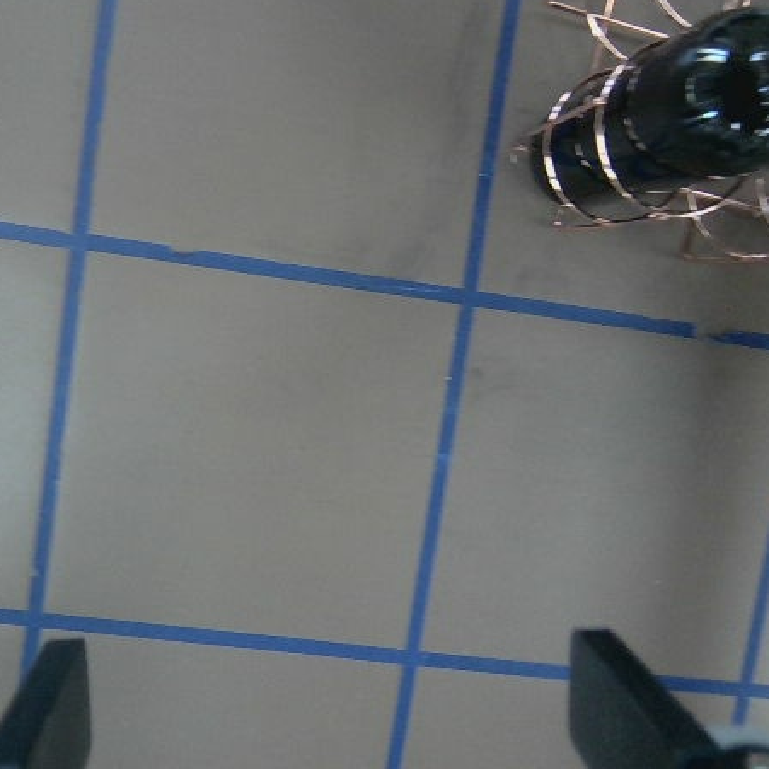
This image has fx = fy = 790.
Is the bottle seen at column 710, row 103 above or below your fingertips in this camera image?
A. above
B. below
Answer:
A
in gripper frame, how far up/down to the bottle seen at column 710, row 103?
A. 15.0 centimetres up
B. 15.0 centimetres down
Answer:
A
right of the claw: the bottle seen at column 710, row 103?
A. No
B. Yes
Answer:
B
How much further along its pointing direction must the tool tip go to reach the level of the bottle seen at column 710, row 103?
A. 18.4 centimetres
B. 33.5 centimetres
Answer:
A
